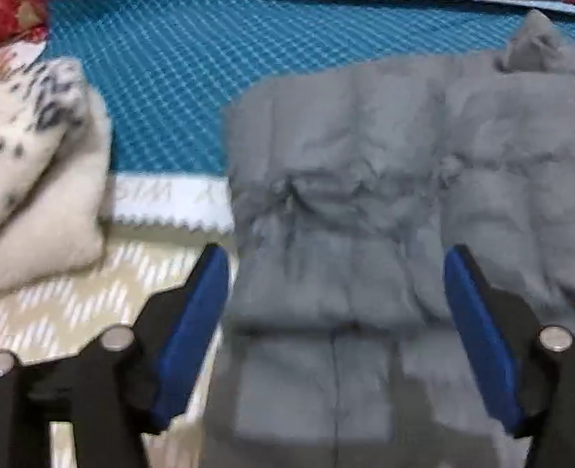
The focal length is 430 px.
> Depth estimate for point x=428, y=323, please.
Depth: 0.186 m.
> Find a teal textured mat and give the pixel.
x=190, y=61
> Estimate how far from the lens point x=479, y=206 is.
Approximately 0.192 m.
